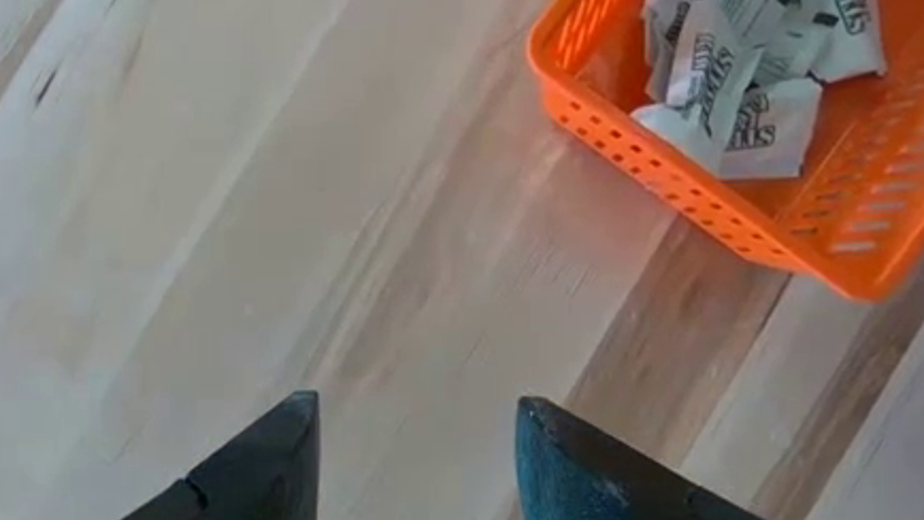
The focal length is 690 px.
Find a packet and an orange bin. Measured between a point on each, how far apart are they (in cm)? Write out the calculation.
Packet: pixel (778, 111), depth ≈ 22.2 cm
Orange bin: pixel (839, 224), depth ≈ 20.5 cm
Difference in the image plane ≈ 4.0 cm
Depth difference = 22.2 - 20.5 = 1.7 cm
Straight-line distance = √(difference in the image plane² + depth difference²) = √(4.0² + 1.7²) = 4.3 cm
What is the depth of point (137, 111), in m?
0.244
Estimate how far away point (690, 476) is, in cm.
23.1
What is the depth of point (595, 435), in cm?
9.0
